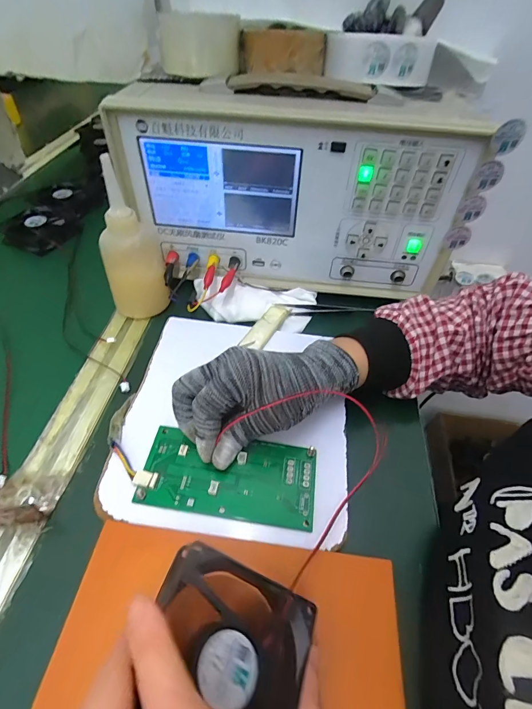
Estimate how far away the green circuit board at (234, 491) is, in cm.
28.3
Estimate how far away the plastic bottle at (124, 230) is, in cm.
37.6
